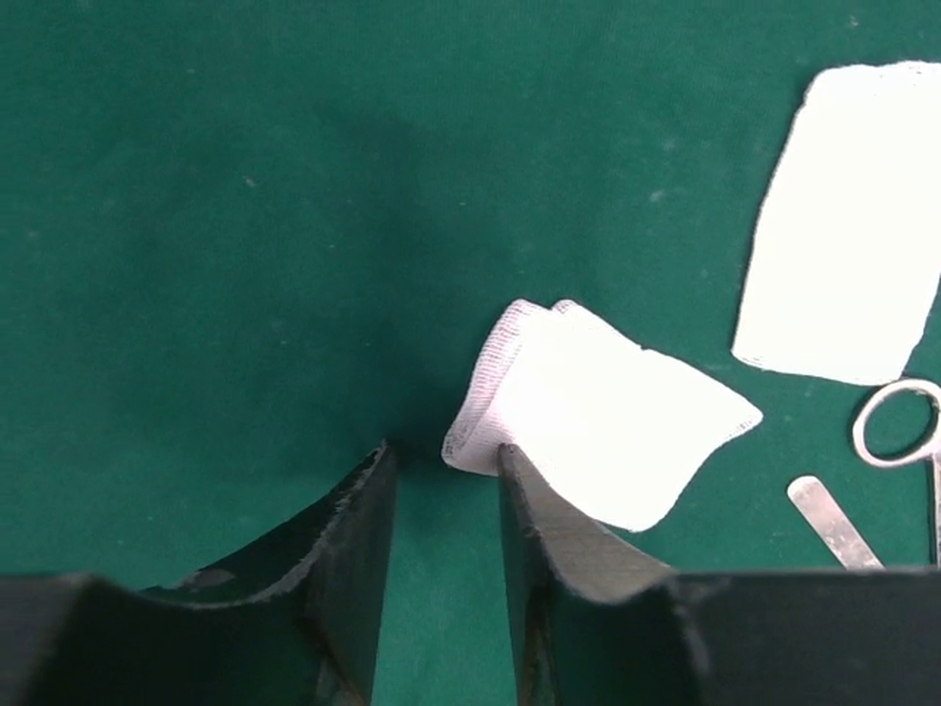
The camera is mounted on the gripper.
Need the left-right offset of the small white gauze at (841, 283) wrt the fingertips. 9.7 cm to the right
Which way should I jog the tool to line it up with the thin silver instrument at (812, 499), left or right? Right
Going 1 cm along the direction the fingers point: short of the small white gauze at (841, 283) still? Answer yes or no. Yes
